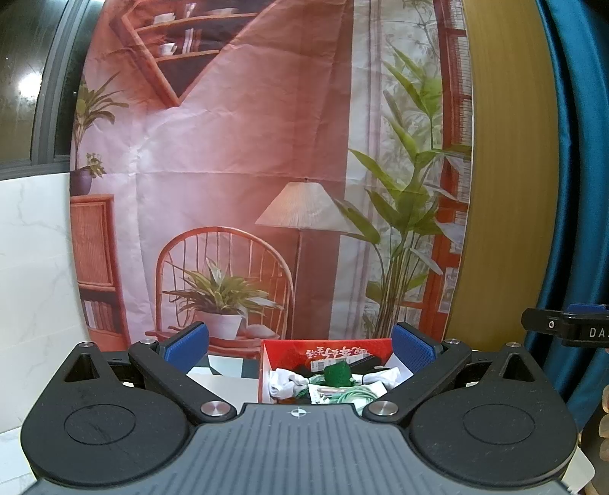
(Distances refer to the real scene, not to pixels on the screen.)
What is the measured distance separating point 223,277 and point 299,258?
209mm

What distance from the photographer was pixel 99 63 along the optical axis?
546 mm

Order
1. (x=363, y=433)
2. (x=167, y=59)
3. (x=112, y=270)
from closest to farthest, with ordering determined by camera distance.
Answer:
(x=363, y=433) → (x=167, y=59) → (x=112, y=270)

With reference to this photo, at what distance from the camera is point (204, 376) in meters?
0.578

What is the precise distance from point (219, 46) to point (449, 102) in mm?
635

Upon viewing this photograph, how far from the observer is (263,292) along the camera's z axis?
0.750 meters

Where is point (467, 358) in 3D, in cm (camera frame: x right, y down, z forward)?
(5.7, 3.5, 8.0)

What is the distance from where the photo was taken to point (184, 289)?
29.23 inches

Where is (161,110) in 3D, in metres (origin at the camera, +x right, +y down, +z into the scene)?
(-0.361, -0.376, 0.610)

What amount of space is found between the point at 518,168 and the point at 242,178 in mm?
749

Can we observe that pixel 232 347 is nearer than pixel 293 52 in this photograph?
No

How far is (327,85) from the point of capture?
0.616 meters

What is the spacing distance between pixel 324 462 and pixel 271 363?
533mm

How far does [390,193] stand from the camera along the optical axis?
692mm

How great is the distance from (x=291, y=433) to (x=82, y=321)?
4.090 feet

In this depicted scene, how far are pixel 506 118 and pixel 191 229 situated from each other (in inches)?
36.33

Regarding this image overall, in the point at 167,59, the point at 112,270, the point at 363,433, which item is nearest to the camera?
the point at 363,433

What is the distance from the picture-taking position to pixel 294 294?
755mm

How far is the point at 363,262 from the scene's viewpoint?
28.99 inches

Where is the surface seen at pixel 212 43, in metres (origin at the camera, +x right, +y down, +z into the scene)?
(-0.229, -0.552, 0.566)

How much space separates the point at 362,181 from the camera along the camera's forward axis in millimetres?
683

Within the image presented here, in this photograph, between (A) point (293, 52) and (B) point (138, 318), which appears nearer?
(A) point (293, 52)

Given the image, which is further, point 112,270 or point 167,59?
point 112,270
